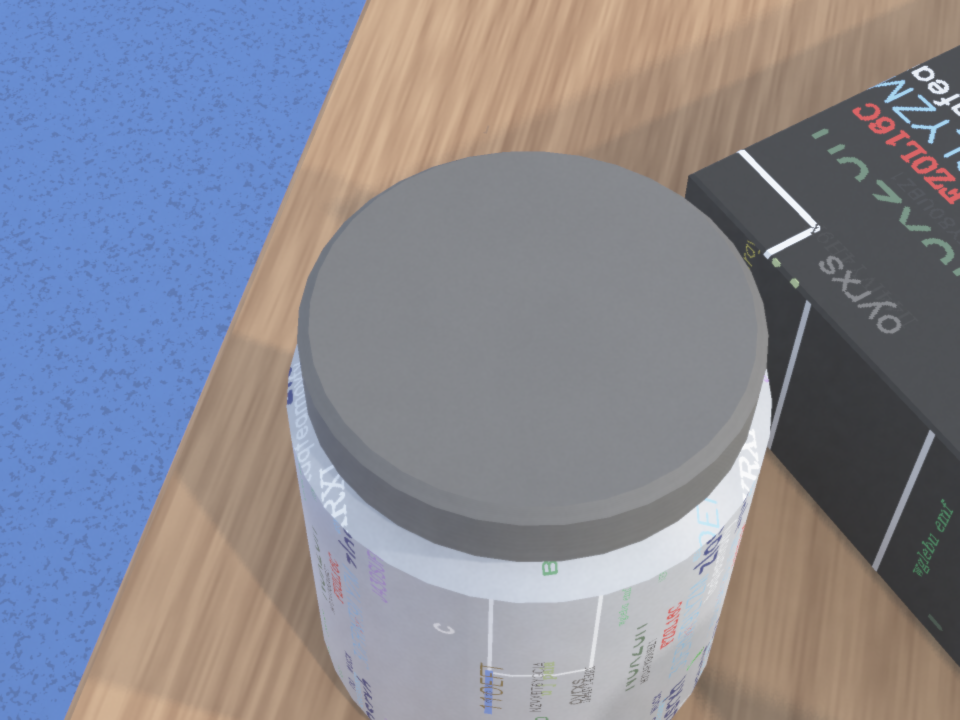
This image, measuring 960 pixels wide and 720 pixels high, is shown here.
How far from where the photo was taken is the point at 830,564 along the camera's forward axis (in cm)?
33.9

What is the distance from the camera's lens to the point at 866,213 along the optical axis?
0.326 metres

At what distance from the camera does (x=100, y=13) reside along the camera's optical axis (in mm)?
1613

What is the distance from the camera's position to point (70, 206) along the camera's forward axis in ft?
4.782

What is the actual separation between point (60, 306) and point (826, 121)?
3.728ft

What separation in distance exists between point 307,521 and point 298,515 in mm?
68

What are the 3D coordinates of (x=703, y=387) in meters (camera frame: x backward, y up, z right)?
(-0.245, -0.004, 0.035)

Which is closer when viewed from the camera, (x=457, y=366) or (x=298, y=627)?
(x=457, y=366)

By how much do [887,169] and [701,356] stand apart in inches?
4.20

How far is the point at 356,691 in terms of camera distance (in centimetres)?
30.7

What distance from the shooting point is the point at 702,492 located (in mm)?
245

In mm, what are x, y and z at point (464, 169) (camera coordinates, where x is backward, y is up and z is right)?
(-272, 33, -3)

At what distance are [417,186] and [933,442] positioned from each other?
109 mm

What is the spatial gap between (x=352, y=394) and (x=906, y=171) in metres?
0.148

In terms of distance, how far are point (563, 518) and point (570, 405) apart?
1.9 centimetres

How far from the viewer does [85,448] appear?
130.1 centimetres

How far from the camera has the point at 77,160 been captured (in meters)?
1.492

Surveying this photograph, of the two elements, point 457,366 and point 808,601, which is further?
point 808,601

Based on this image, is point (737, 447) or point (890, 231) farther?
point (890, 231)

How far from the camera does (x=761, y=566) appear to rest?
33.9 centimetres

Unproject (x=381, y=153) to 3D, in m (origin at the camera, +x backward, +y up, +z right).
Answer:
(-0.410, 0.054, -0.026)
